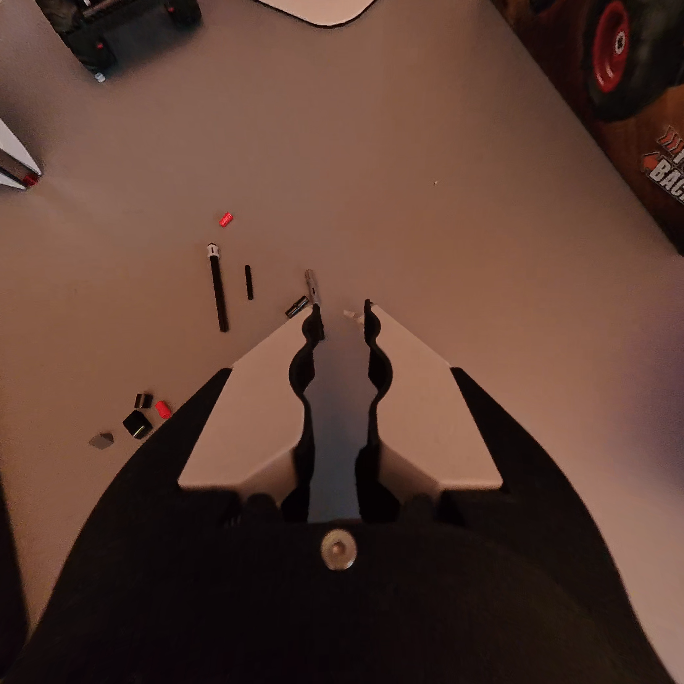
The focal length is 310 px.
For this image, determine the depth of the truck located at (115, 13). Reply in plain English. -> 0.230m or so.
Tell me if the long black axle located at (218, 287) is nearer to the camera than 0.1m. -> no
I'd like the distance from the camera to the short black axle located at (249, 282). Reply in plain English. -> 0.194m.
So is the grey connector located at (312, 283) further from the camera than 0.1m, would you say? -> yes
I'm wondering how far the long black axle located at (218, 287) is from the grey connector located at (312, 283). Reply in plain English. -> Around 0.061m.
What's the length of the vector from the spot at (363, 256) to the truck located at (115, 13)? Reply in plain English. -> It comes to 0.273m.
